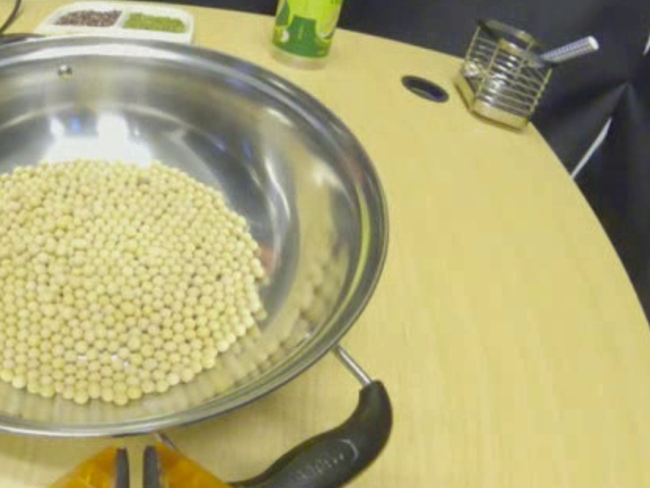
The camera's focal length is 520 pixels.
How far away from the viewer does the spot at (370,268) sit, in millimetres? 200 mm
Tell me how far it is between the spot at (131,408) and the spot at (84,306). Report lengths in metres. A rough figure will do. 0.06 m
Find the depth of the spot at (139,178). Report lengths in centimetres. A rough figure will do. 27 cm
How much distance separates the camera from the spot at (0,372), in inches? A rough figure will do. 7 in
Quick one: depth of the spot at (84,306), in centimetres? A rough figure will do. 21 cm
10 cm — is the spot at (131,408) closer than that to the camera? no
